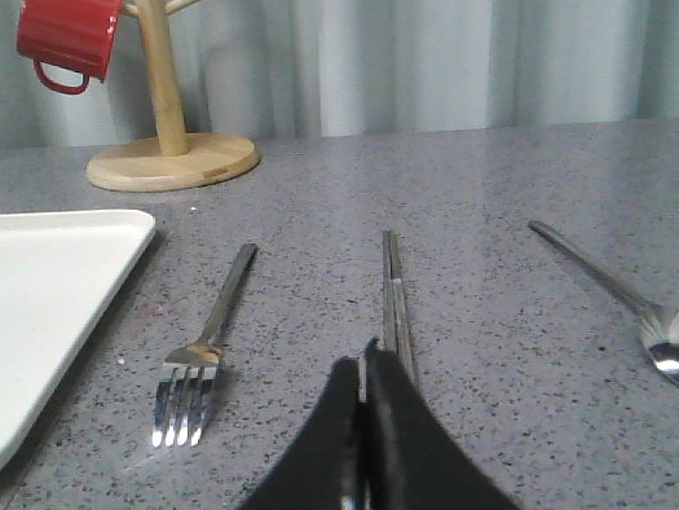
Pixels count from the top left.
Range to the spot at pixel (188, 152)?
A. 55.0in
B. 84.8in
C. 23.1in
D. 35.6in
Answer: C. 23.1in
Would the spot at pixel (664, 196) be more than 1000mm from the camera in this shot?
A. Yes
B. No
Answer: B. No
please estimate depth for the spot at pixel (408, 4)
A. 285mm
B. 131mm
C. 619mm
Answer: C. 619mm
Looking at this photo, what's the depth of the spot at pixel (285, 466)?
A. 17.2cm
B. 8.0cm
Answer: B. 8.0cm
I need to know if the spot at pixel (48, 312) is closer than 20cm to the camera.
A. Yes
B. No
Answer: B. No
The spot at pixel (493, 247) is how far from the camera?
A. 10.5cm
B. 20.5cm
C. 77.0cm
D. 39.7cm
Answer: D. 39.7cm
